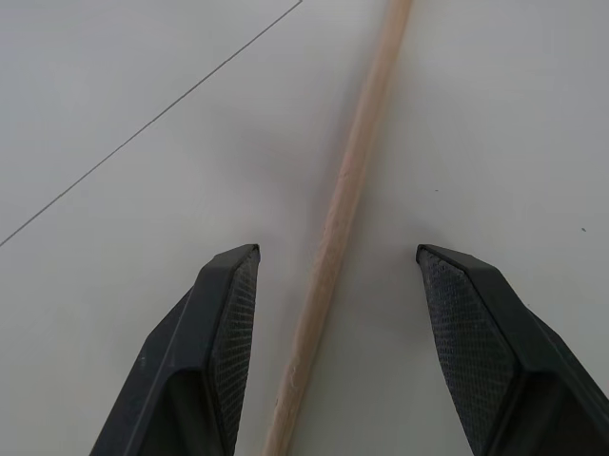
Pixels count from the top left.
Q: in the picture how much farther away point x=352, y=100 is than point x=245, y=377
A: Roughly 1.4 inches
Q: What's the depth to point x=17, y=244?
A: Roughly 5.3 inches
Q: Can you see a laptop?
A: No
